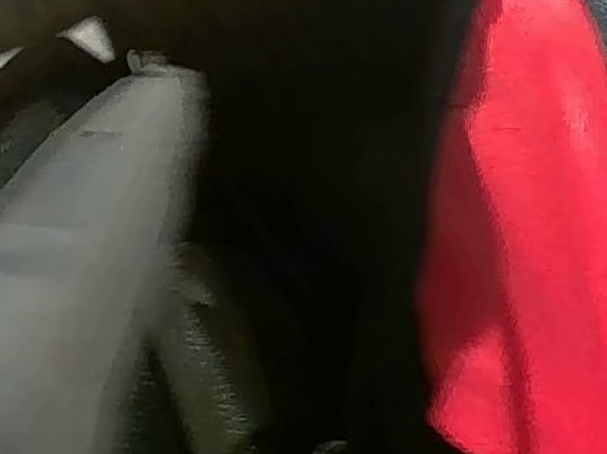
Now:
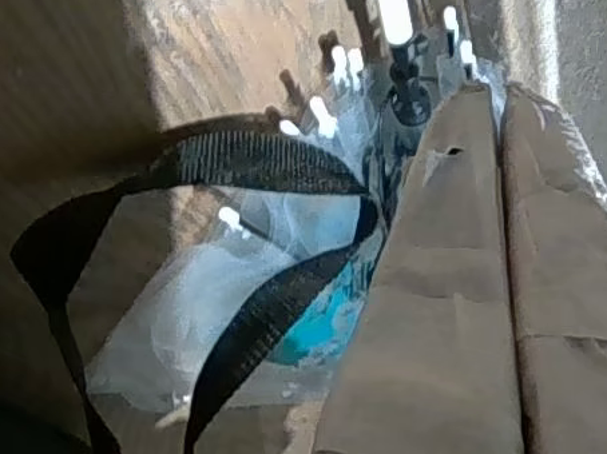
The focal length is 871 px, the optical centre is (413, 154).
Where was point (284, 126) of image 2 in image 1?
out of view
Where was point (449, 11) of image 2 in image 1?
out of view
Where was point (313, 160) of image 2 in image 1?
out of view
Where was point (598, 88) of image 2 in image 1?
out of view
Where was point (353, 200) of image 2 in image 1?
out of view
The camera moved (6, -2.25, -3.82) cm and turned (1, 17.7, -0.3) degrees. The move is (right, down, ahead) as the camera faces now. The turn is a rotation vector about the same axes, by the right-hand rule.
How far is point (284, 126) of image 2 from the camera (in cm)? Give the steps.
Same point in image 1: out of view, so can't triangulate
Estimated depth ≈ 39.6 cm
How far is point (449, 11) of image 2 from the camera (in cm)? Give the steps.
Same point in image 1: out of view, so can't triangulate
Estimated depth ≈ 38.9 cm
